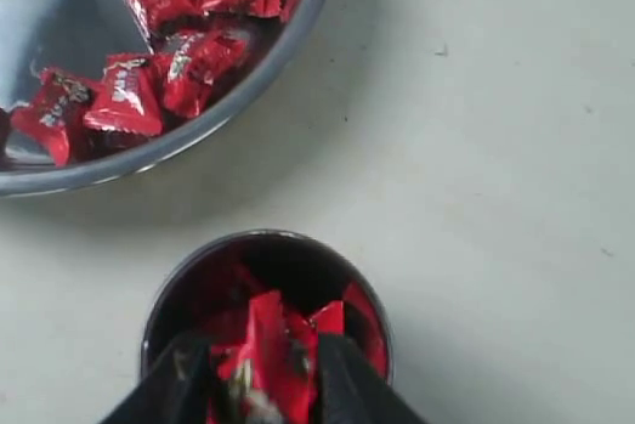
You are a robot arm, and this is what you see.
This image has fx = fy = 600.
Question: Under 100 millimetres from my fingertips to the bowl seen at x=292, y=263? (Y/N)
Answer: Y

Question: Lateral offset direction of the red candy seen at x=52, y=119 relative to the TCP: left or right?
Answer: left

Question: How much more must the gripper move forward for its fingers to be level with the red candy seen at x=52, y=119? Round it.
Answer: 4 inches

